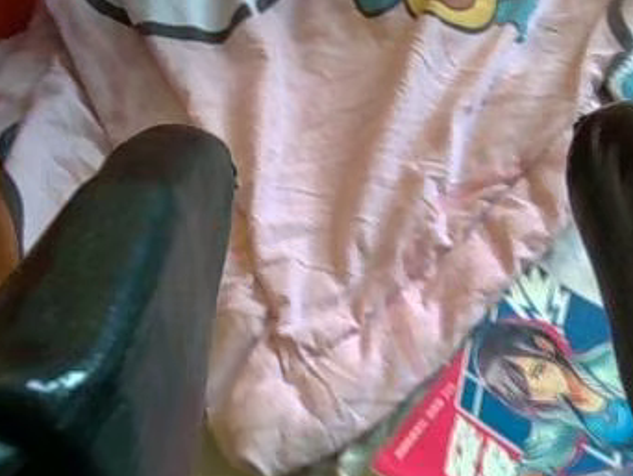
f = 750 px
Query: How far does the camera sit from pixel (343, 17)?
Result: Around 49.4 centimetres.
Query: Tell me which of pixel (339, 184) and the comic book at (543, 456) is more distant from the lens.
Result: Pixel (339, 184) is further.
Query: What's the straight distance from pixel (409, 210) over to pixel (198, 76)?
Result: About 15.9 centimetres apart.
Query: Report the depth value at pixel (421, 2).
Result: About 48.0 centimetres.
Query: distance camera pixel (160, 78)
Result: I'd say 47.5 centimetres.
Query: distance camera pixel (409, 210)
Result: I'd estimate 41.7 centimetres.
Query: i need the depth for pixel (198, 76)
Result: Roughly 46.9 centimetres from the viewpoint.
